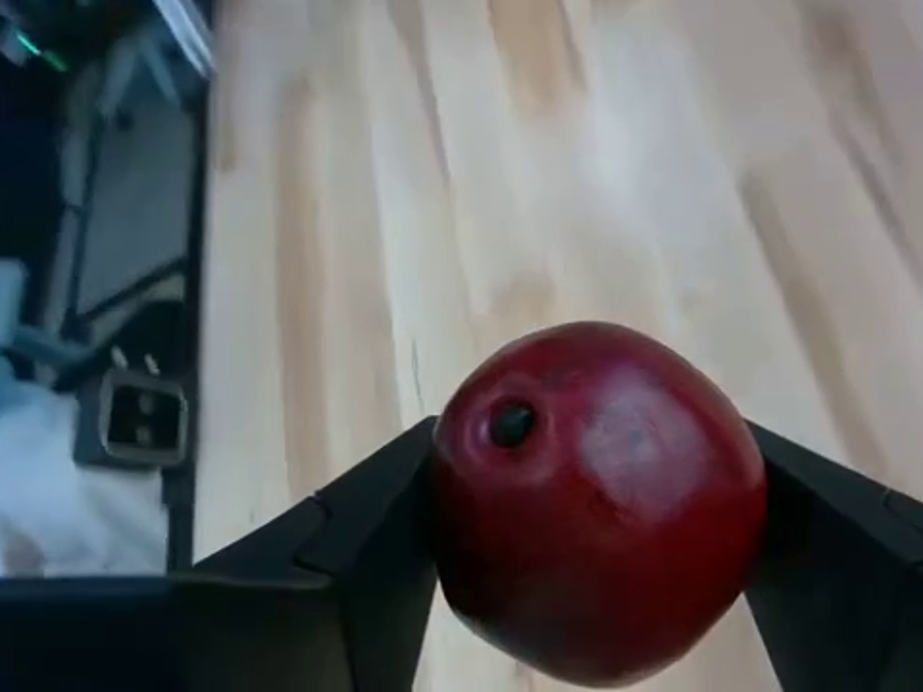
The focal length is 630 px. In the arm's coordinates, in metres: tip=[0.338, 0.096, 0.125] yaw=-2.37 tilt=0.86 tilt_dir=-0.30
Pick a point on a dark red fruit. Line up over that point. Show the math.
Dark red fruit: pixel (602, 487)
Where the gripper would land: (593, 447)
Gap right in the image ≈ 0.015 m
Gap up in the image ≈ -0.012 m
Image right, in the arm's axes = (cos(yaw), sin(yaw)) = (cos(-2.37), sin(-2.37)) = (-0.717, -0.697)
Image up, in the arm's axes = (-sin(yaw), cos(yaw)) = (0.697, -0.717)
Move = gap right * image right + gap up * image up = 0.015 * (-0.717, -0.697) + (-0.012) * (0.697, -0.717) = (-0.019, -0.002) m
Target = tip + move = (0.338, 0.096) + (-0.019, -0.002) = (0.319, 0.094) m
Length of the move = sqrt((-0.019)^2 + (-0.002)^2) = 0.019 m
Lined up already (within 0.02 m)? 0.019 < 0.02, so yes
